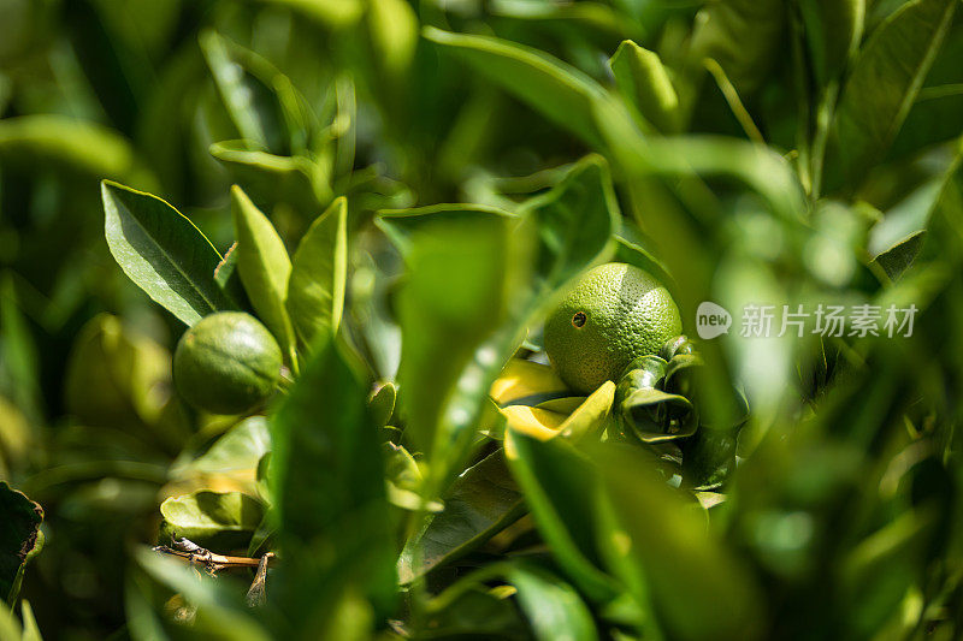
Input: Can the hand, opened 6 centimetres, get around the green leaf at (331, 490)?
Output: yep
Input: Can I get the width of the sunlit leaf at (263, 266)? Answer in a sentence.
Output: I'd say 1.8 centimetres.
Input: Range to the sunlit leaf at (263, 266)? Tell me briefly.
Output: Estimated at 37.6 centimetres.
